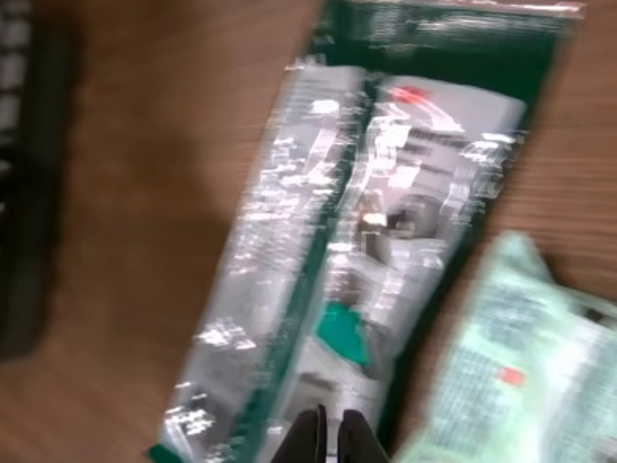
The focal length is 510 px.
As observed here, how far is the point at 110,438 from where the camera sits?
36.8cm

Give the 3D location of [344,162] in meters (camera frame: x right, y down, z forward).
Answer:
(0.018, -0.034, 0.255)

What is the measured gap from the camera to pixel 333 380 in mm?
231

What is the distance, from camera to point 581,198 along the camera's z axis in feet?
0.638

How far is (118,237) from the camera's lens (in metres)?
0.395

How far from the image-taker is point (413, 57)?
9.55 inches

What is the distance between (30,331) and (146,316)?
0.522 ft

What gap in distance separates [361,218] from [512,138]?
0.245 ft

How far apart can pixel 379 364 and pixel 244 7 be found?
24.9 cm

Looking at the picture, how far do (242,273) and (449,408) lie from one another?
136 mm

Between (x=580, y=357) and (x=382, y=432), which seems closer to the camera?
(x=580, y=357)

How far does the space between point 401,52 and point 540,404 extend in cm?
16.9

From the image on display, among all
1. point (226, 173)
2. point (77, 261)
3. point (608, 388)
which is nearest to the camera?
point (608, 388)

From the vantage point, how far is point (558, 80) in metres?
0.207

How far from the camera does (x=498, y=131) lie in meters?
0.208

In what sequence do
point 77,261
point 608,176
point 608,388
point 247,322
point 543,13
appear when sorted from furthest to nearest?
point 77,261, point 247,322, point 543,13, point 608,176, point 608,388

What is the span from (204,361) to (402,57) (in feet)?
0.648

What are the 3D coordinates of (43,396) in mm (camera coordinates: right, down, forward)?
(-226, 141, 438)

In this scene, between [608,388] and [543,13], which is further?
[543,13]

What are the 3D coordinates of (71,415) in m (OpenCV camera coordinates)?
(-0.187, 0.146, 0.405)

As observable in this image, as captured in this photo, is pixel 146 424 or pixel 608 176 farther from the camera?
pixel 146 424

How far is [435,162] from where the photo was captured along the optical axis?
8.59 inches

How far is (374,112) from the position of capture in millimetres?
247
